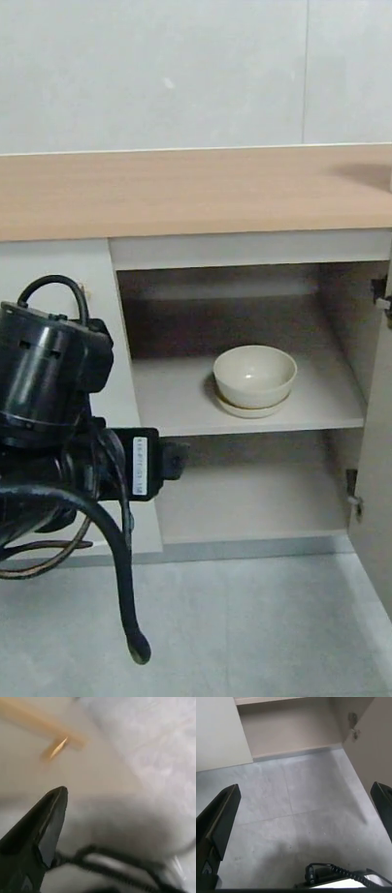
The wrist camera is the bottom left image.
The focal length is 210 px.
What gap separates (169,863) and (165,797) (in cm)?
23.8

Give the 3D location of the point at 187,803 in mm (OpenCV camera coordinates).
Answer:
(312, 32, 703)

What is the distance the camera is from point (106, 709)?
2.639 ft

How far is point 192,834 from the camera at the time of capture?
70.0 cm

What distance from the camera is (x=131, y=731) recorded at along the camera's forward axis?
780mm

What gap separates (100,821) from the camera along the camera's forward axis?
82.1 centimetres

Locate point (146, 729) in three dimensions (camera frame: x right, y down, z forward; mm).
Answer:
(177, -238, 765)

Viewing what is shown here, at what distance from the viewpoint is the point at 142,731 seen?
30.23 inches

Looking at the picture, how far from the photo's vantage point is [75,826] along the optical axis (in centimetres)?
85.9

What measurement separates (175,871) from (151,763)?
0.397m

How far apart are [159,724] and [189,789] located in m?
0.258

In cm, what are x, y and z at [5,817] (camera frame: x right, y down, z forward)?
(-38.1, 9.4, 97.0)

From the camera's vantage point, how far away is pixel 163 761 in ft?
2.445

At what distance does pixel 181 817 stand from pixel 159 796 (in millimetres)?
107

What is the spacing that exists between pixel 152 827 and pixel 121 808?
0.441 feet

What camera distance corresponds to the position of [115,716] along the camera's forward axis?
795mm

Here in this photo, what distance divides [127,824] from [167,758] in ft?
0.927

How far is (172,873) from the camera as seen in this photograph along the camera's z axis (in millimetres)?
728
